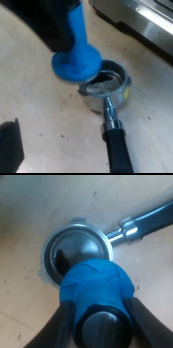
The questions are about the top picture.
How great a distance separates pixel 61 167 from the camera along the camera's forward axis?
0.779ft

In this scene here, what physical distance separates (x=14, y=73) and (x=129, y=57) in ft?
0.544

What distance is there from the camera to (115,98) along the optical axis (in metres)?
0.249

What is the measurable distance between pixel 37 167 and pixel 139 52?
0.657 ft

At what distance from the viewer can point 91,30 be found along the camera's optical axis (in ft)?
1.162

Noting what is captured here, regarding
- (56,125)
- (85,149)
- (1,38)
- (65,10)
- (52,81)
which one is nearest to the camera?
(65,10)

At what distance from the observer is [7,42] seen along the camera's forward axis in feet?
1.196

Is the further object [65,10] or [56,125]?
[56,125]

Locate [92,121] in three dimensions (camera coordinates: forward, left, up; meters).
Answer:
(0.263, -0.007, -0.042)

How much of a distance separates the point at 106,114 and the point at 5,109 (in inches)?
5.24

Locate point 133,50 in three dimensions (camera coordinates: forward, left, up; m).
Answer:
(0.318, -0.069, 0.052)

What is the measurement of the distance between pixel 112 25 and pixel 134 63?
85 millimetres

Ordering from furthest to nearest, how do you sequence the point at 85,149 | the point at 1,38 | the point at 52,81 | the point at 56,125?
the point at 1,38
the point at 52,81
the point at 56,125
the point at 85,149

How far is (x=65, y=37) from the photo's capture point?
179 mm

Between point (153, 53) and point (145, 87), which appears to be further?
point (153, 53)

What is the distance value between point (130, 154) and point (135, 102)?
66mm

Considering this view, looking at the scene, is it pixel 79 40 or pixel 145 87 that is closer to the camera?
pixel 79 40

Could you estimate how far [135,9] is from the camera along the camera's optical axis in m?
0.289

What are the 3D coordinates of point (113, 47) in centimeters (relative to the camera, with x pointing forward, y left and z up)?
(32.7, -3.9, 5.8)

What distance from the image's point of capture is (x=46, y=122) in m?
0.271

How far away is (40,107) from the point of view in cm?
28.5

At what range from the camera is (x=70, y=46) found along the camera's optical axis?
0.188 meters

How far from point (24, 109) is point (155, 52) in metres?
0.194
